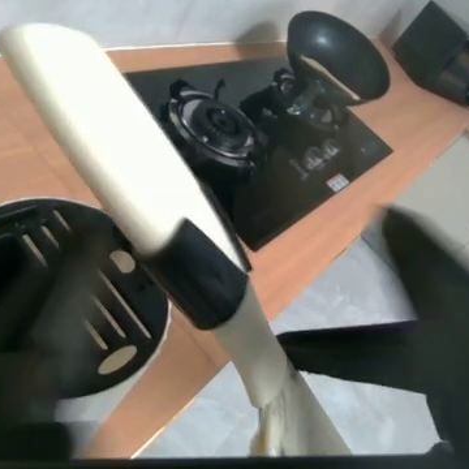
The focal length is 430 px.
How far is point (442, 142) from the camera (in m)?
1.307
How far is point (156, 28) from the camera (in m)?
0.822
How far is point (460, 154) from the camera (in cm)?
160.6
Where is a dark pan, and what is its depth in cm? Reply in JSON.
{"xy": [339, 52], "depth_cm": 104.8}
